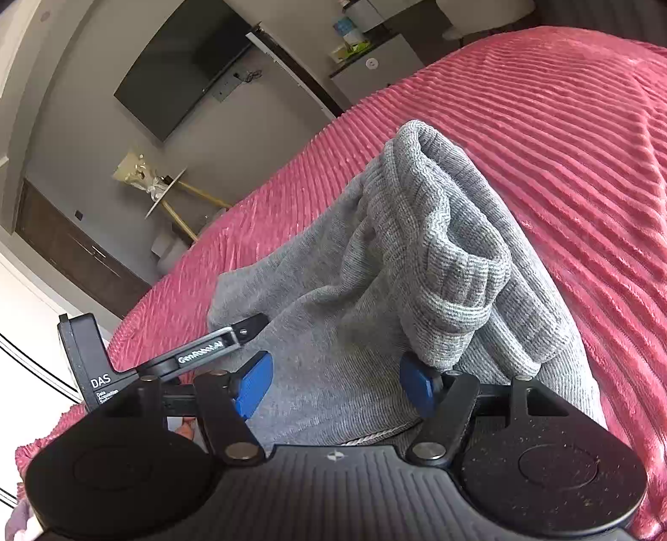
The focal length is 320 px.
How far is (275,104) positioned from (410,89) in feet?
5.009

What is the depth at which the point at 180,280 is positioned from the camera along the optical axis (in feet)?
2.336

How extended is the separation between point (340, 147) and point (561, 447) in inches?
20.89

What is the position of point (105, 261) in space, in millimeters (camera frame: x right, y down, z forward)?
(-2225, -120, 2522)

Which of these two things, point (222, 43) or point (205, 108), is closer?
point (222, 43)

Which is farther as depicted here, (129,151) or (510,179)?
(129,151)

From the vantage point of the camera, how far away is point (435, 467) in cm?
5.1

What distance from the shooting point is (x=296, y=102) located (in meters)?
1.736

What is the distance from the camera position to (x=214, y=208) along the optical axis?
7.274 feet

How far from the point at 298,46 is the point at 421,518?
1.904 metres

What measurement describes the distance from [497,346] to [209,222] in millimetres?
2309

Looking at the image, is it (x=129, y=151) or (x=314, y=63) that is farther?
(x=129, y=151)

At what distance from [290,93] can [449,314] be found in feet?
6.424

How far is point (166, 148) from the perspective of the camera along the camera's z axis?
6.361 ft

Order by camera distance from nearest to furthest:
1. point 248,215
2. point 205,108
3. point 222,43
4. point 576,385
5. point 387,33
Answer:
point 576,385
point 248,215
point 387,33
point 222,43
point 205,108

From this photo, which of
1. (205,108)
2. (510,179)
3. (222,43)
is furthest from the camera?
(205,108)

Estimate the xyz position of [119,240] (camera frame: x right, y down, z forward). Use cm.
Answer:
(-195.7, -29.6, 243.3)

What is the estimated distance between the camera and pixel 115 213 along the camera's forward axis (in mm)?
2251

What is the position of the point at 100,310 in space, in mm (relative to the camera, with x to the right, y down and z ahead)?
(-2451, 381, 2662)

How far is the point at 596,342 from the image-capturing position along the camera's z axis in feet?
0.366

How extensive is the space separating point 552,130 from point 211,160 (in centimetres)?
217.2

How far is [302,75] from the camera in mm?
1403

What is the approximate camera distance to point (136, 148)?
1916mm
